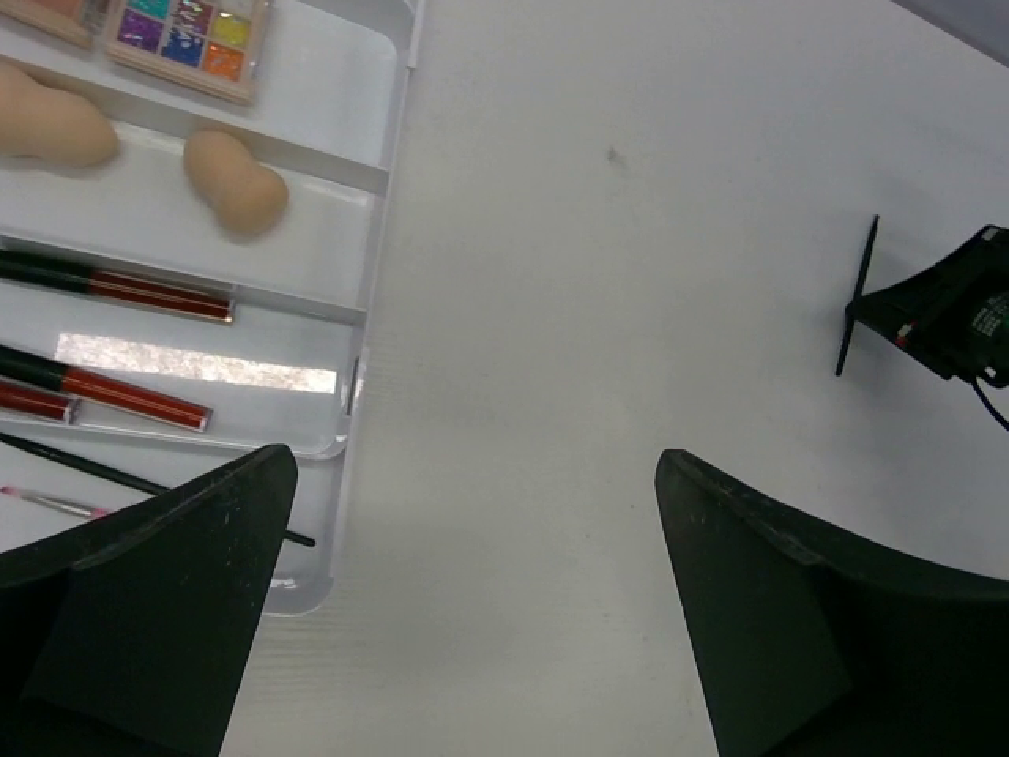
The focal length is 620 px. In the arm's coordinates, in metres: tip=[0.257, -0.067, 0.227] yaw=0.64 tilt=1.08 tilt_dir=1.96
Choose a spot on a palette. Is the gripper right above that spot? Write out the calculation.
Palette: pixel (182, 40)
Going straight down, the gripper lands at: (328, 466)
Offset right in the image: about -0.086 m
Offset up in the image: about 0.212 m
Image right, in the arm's axes = (cos(yaw), sin(yaw)) = (cos(0.64), sin(0.64)) = (0.802, 0.597)
Image up, in the arm's axes = (-sin(yaw), cos(yaw)) = (-0.597, 0.802)
Move = offset right * image right + offset up * image up = -0.086 * (0.802, 0.597) + 0.212 * (-0.597, 0.802) = (-0.196, 0.119) m
Target = tip + move = (0.257, -0.067) + (-0.196, 0.119) = (0.061, 0.052) m
Distance to move = sqrt((-0.196)^2 + 0.119^2) = 0.229 m
Lined up (within 0.02 m)? 0.229 >= 0.02, so no
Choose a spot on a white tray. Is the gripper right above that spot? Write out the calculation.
White tray: pixel (383, 190)
Going straight down, the gripper lands at: (328, 466)
Offset right in the image: about 0.023 m
Offset up in the image: about 0.158 m
Image right, in the arm's axes = (cos(yaw), sin(yaw)) = (cos(0.64), sin(0.64)) = (0.802, 0.597)
Image up, in the arm's axes = (-sin(yaw), cos(yaw)) = (-0.597, 0.802)
Move = offset right * image right + offset up * image up = 0.023 * (0.802, 0.597) + 0.158 * (-0.597, 0.802) = (-0.076, 0.140) m
Target = tip + move = (0.257, -0.067) + (-0.076, 0.140) = (0.181, 0.073) m
Distance to move = sqrt((-0.076)^2 + 0.140^2) = 0.159 m
Lined up (within 0.02 m)? 0.159 >= 0.02, so no
